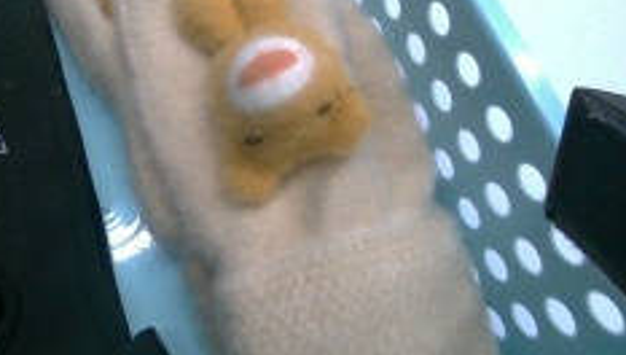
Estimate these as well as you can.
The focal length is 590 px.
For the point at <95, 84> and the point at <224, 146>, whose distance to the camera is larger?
The point at <95, 84> lies farther out.
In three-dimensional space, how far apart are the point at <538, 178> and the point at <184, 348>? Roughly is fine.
Straight line: 11 centimeters.
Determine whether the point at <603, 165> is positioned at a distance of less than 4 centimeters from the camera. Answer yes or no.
no
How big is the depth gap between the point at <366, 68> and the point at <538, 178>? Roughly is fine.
I'd say 3 centimeters.
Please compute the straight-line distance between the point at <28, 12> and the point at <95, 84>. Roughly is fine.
I'd say 3 centimeters.
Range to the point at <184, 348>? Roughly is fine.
18 centimeters.
